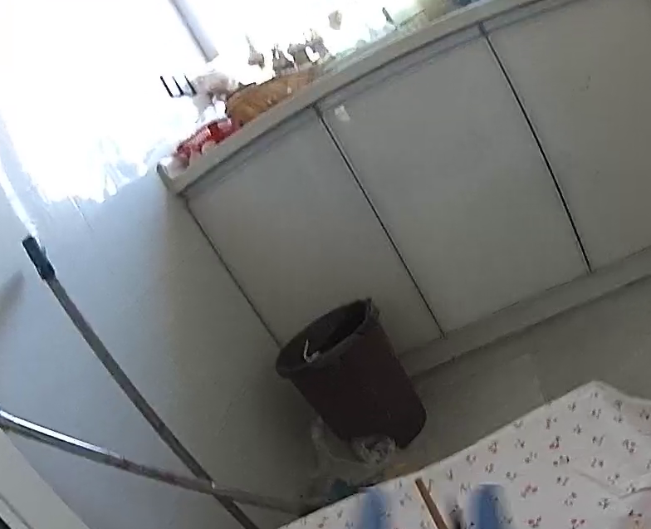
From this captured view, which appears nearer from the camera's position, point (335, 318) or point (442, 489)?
point (442, 489)

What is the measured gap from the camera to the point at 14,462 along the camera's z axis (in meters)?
0.47

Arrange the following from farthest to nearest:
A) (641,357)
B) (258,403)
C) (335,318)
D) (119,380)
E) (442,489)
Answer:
(335,318), (258,403), (641,357), (119,380), (442,489)

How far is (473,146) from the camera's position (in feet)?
3.59

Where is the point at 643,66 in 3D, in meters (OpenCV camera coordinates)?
(0.671, -0.495, 0.940)

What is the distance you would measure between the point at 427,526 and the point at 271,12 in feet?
5.72

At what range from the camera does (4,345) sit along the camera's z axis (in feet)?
2.10

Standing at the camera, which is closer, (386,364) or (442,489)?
(442,489)

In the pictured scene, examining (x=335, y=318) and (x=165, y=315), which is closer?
(x=165, y=315)

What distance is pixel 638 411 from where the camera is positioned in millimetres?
456

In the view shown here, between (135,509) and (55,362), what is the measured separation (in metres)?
0.26

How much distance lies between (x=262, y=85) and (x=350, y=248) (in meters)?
0.48

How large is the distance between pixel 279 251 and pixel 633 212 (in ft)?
2.82

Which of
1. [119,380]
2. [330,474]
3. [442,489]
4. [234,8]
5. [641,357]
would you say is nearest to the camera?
[442,489]

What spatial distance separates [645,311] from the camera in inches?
39.65

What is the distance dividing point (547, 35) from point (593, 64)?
120 mm

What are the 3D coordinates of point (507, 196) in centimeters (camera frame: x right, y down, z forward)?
(40.5, -16.6, 111.4)

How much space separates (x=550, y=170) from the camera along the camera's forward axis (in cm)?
107.4

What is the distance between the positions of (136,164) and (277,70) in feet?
2.34

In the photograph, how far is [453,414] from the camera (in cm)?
109.6

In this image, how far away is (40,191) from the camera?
0.85 metres

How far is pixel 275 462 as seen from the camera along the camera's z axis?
1.06 metres

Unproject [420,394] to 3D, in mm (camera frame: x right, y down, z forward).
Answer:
(238, 325, 1244)
